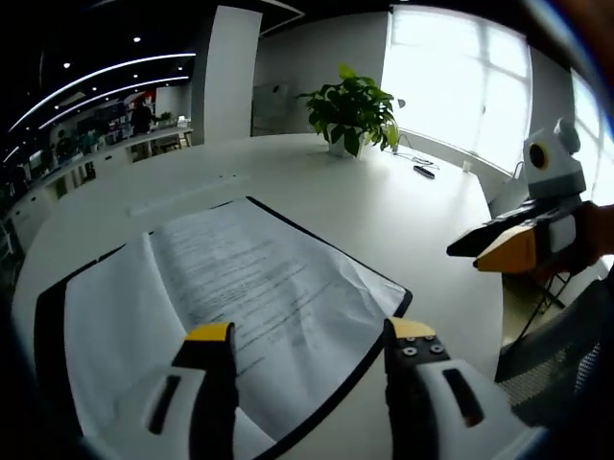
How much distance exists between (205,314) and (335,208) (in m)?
0.278

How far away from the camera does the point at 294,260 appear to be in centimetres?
22.4

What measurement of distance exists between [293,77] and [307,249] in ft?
10.977

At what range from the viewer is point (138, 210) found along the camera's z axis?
29.9cm

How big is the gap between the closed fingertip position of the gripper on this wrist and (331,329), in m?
0.047

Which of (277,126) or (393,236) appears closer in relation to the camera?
(393,236)

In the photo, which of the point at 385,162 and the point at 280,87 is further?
the point at 280,87

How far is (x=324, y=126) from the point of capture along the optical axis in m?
0.670

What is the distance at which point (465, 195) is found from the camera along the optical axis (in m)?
0.605

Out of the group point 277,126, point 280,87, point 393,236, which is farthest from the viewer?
point 277,126

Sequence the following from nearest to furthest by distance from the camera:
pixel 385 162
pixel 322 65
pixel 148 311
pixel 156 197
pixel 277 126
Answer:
pixel 148 311 < pixel 156 197 < pixel 385 162 < pixel 322 65 < pixel 277 126

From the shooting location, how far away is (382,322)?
0.160 metres

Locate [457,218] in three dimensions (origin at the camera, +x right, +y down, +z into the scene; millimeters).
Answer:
(364, -30, 402)

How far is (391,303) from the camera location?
0.179 meters

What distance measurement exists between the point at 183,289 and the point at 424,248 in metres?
0.328

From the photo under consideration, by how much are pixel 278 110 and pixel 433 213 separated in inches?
122.69

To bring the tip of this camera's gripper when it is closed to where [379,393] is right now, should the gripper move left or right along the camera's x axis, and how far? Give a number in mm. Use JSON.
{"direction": "right", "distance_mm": 51}

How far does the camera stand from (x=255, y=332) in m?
0.144

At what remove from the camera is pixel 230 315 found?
0.153m

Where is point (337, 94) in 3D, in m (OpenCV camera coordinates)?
(0.104, -0.509, 0.629)

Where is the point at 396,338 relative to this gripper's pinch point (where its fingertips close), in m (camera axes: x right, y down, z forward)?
(0.037, -0.008, -0.038)

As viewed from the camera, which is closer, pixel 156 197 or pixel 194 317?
pixel 194 317

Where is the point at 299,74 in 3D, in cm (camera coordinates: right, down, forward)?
(-14.9, -239.6, 242.5)

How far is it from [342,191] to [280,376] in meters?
0.386

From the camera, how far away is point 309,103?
0.713 m

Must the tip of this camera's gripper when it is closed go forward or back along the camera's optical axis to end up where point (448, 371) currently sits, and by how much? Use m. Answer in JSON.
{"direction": "back", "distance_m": 0.070}

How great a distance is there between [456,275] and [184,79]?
24.583 feet
